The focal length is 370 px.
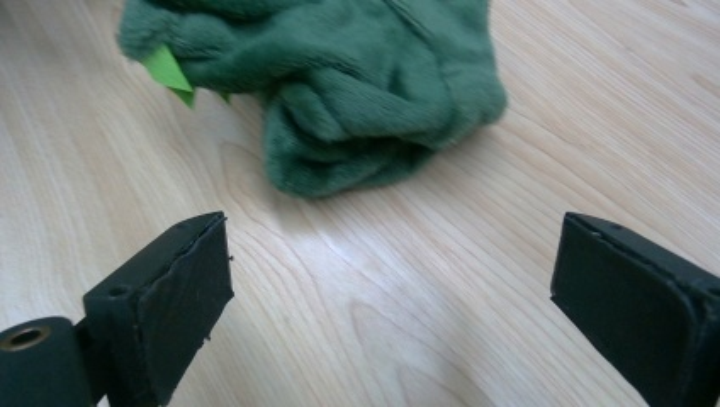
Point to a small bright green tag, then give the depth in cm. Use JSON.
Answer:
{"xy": [168, 72], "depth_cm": 12.9}

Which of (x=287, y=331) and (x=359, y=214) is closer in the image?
(x=287, y=331)

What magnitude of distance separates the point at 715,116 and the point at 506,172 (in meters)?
0.120

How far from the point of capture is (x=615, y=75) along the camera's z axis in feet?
0.661

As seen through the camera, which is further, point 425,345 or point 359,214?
point 359,214

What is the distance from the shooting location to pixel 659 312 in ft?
0.207

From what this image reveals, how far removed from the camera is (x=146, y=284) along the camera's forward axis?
0.201 feet

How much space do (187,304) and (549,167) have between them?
16.4cm

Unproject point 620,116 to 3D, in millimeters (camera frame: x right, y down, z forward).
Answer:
(134, -45, 188)

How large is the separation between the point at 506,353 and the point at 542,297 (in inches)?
1.08

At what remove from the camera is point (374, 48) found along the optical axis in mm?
134

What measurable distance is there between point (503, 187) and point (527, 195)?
11mm

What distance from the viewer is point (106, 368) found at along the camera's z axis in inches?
2.37

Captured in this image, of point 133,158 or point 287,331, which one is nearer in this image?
point 287,331

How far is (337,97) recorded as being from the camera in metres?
0.123

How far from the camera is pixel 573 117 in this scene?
0.615 ft

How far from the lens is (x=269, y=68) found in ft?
0.408

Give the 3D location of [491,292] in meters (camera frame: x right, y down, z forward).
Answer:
(0.052, 0.035, 0.145)
